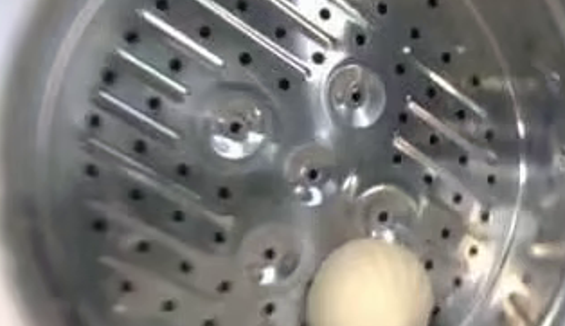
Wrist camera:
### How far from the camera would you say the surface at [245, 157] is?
333mm.

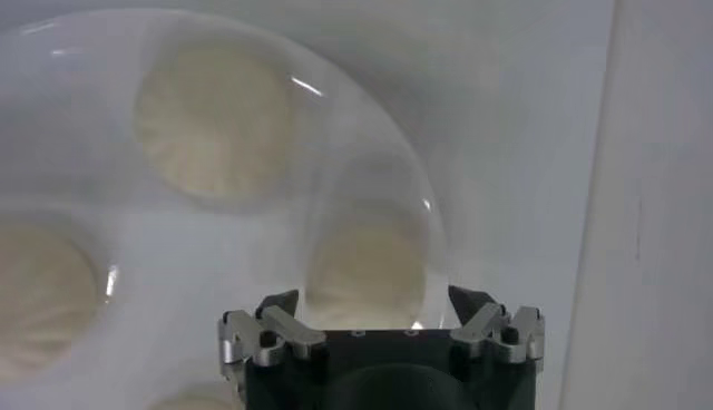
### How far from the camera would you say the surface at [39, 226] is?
187mm.

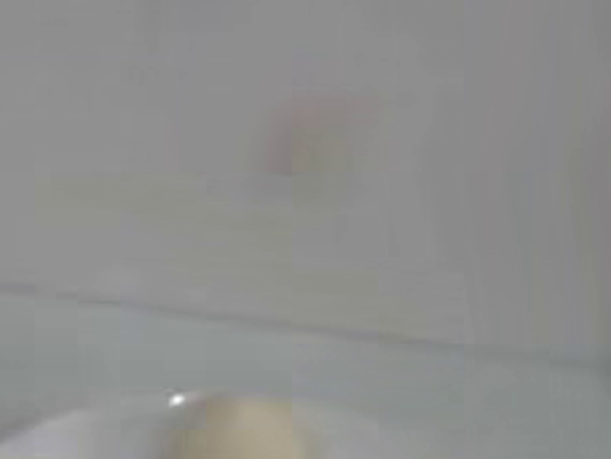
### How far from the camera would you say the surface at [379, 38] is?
619mm.

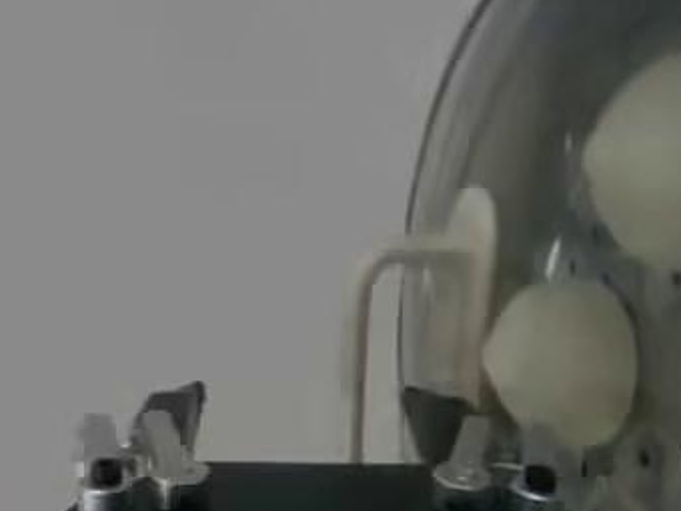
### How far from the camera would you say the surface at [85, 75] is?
453mm.

